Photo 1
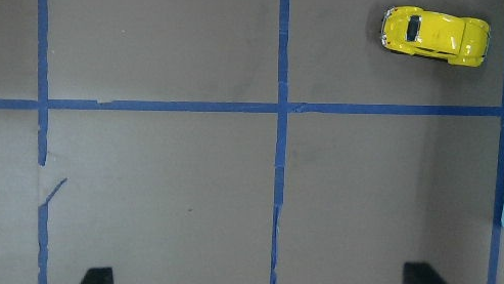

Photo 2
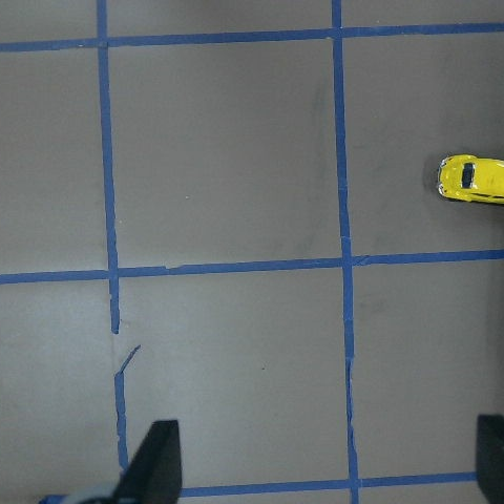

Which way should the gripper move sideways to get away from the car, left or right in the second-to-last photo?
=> left
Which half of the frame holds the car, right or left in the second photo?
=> right
